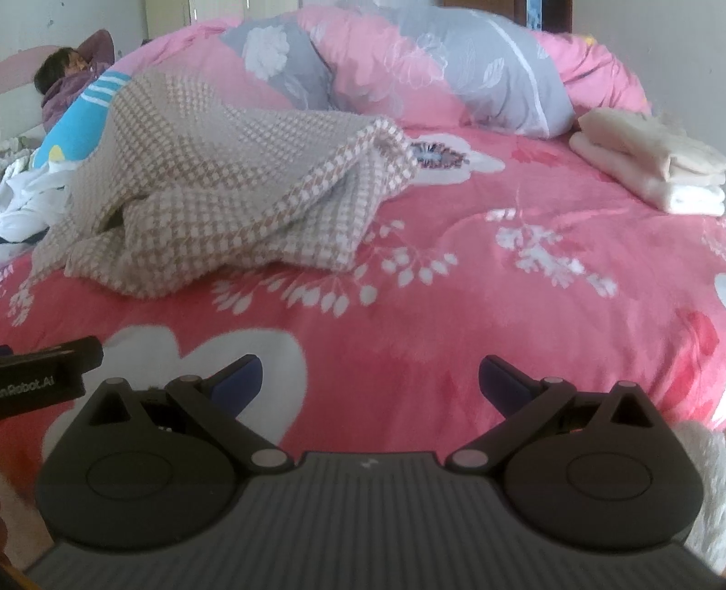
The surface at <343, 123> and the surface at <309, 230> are 12.7 cm apart.
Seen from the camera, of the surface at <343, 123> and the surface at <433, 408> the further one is the surface at <343, 123>.
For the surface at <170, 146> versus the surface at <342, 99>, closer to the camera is the surface at <170, 146>.
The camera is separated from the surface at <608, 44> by 104.1 cm.
